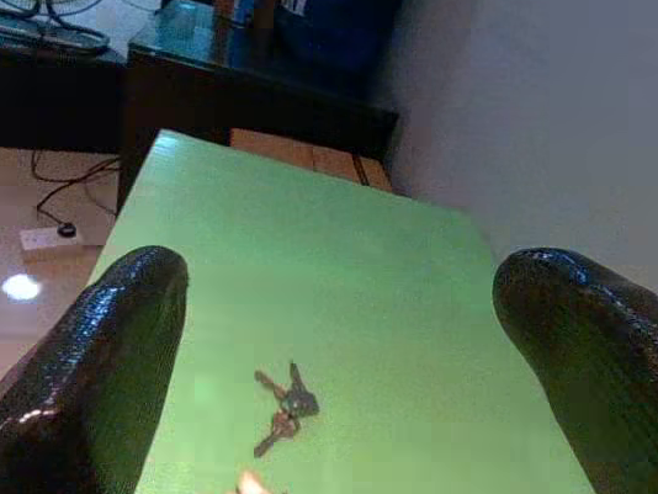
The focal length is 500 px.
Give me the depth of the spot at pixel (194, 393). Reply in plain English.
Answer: The spot at pixel (194, 393) sits 33.9 centimetres from the camera.
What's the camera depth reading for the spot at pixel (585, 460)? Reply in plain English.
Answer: The spot at pixel (585, 460) has a depth from the camera of 8.2 centimetres.
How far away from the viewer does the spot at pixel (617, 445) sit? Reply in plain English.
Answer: Seen from the camera, the spot at pixel (617, 445) lies at a depth of 7.3 centimetres.
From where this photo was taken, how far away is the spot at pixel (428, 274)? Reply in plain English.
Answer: The spot at pixel (428, 274) has a depth from the camera of 56.5 centimetres.
